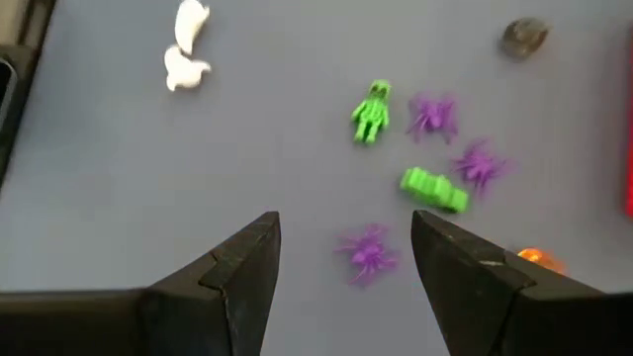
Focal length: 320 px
Prompt: Does the ray from the fingers go within 2 cm of the green moulded skeleton located at <370, 115>? (yes/no)
Response: No.

Prompt: Quick check: fingertips to the green moulded skeleton located at <370, 115>, along the approach axis, how far?
Response: 7.6 cm.

Prompt: Tell me the sideways offset of the small purple plastic spider located at <433, 113> relative to the end effector.
Response: Right: 5.6 cm.

Prompt: Guess how far the small purple plastic spider located at <433, 113> is from the lens.
Response: 17.8 cm.

